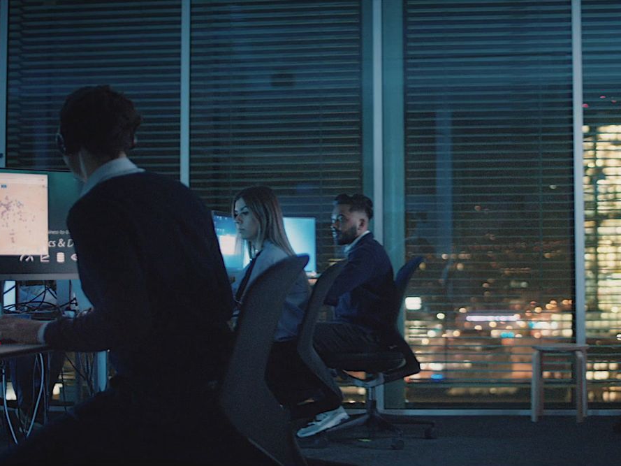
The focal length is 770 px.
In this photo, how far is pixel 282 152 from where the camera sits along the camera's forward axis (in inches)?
206

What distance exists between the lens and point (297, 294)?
3.61 meters

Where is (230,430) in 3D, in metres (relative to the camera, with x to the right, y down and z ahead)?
(-0.17, 0.43, 1.73)

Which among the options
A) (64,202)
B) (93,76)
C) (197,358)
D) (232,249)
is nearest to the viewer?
(197,358)

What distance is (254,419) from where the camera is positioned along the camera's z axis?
180 centimetres

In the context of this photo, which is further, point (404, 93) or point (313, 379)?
point (404, 93)

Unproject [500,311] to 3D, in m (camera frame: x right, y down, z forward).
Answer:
(1.24, 0.52, 4.93)

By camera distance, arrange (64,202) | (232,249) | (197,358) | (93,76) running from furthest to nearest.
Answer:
(93,76)
(232,249)
(64,202)
(197,358)

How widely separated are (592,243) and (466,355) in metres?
1.09

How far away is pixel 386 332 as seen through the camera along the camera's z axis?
392cm

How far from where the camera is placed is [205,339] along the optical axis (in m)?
1.76

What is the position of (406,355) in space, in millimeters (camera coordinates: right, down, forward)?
(497, 631, 3961)

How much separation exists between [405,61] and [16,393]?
3.03 metres

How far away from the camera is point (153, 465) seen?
5.50ft

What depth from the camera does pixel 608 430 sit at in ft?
13.9

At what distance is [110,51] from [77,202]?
405cm

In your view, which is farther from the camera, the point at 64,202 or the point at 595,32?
the point at 595,32

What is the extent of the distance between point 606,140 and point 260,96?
7.58ft

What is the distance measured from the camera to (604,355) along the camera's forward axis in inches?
189

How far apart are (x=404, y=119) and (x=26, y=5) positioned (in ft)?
8.96

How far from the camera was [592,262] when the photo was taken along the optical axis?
484cm

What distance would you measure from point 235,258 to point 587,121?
2.42 meters

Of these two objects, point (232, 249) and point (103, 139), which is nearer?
point (103, 139)
